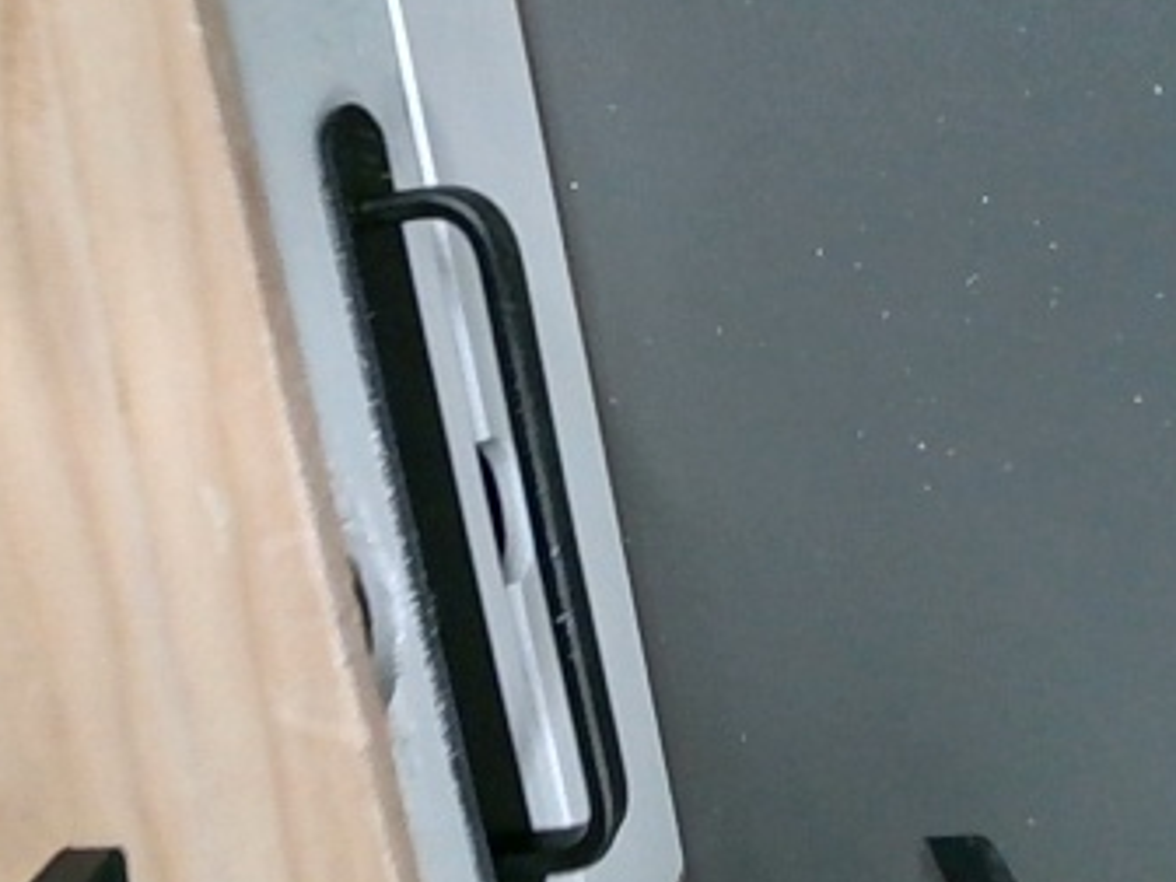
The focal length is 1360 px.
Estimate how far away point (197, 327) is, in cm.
26.2
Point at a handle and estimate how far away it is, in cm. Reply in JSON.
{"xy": [376, 208], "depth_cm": 29.8}
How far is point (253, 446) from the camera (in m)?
0.27
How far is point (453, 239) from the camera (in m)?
0.34
